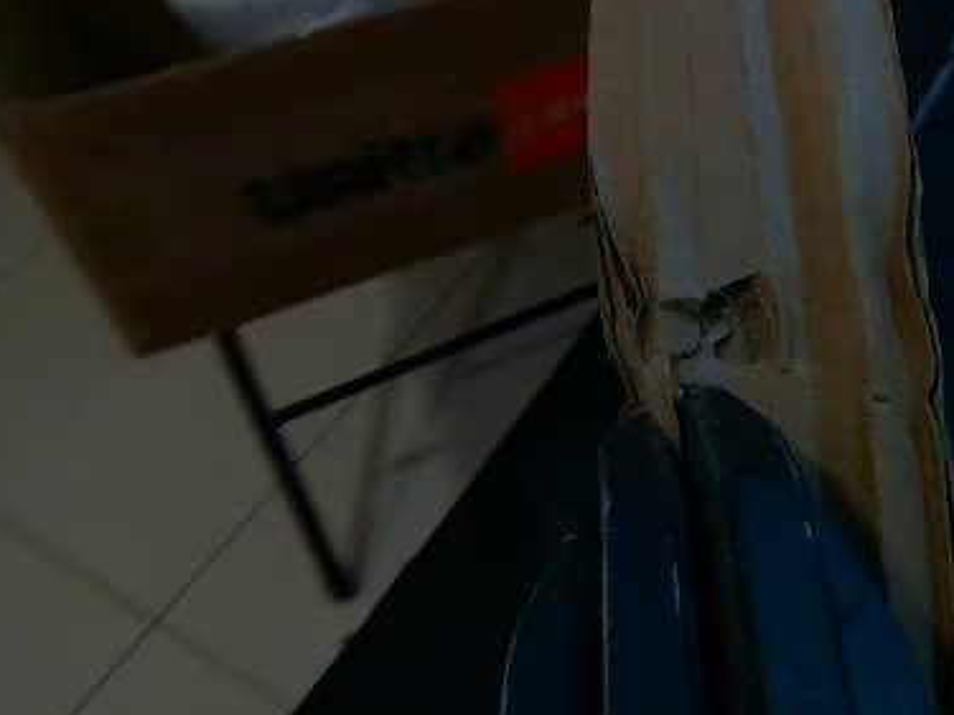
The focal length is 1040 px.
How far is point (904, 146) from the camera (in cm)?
12.3
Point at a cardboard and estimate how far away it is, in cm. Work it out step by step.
Position in the image: (746, 113)
Endpoints: (607, 327), (924, 281)
Size in pixels = √((924 − 607)² + (327 − 281)²) = 320 px
Actual size ≈ 3.7 cm
Depth = focal length × actual size / size in pixels = 1040 × 3.7 / 320 = 12.0 cm
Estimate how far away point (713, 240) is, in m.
0.121
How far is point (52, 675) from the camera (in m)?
0.884
